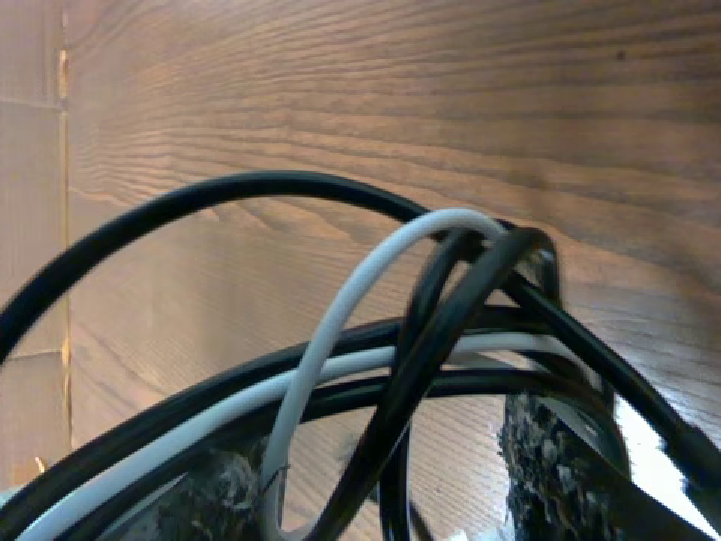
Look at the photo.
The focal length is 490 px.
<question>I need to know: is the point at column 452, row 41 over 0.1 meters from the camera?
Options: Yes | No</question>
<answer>Yes</answer>
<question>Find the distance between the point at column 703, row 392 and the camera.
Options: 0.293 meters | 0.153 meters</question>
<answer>0.153 meters</answer>
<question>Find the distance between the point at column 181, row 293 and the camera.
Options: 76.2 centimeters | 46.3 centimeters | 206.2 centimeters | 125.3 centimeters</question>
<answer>46.3 centimeters</answer>
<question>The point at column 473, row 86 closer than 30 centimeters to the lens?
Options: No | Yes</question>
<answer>Yes</answer>
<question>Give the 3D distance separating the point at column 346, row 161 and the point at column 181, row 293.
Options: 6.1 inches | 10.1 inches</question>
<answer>10.1 inches</answer>
